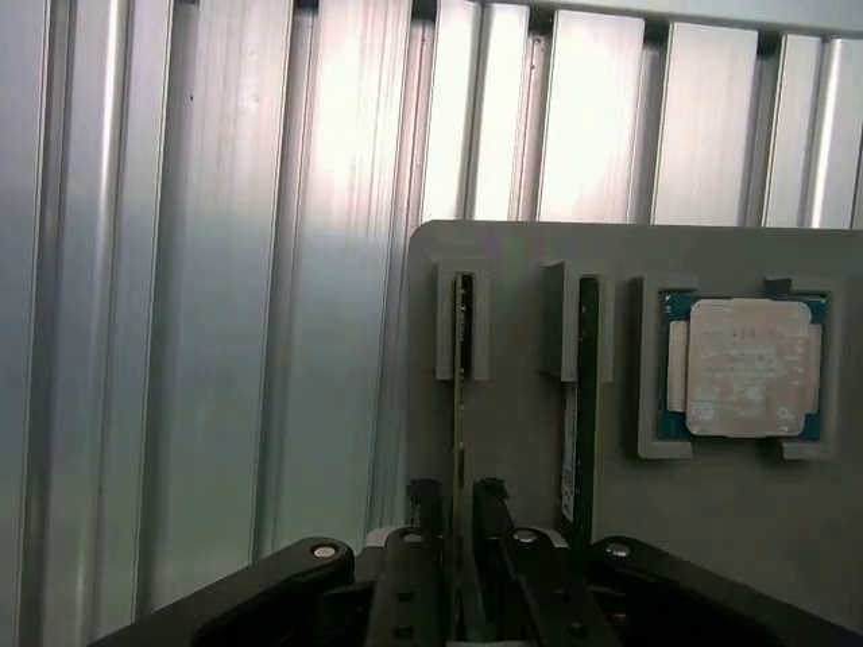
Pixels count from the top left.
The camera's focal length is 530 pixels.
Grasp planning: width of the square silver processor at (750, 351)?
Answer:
4.8 cm
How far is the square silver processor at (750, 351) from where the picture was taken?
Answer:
16.4 cm
